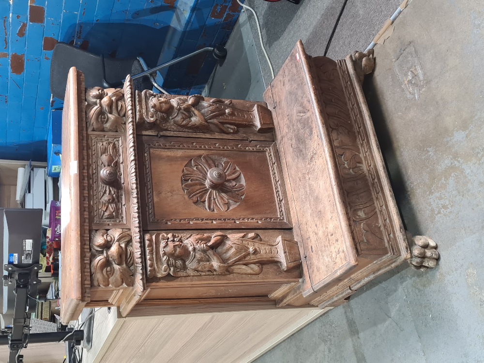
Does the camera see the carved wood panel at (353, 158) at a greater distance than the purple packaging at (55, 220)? nope
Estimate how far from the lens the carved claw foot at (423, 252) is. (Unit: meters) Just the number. 1.59
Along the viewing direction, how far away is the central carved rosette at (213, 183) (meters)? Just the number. 1.66
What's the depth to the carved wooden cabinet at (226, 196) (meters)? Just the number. 1.68
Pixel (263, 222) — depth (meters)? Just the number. 1.67
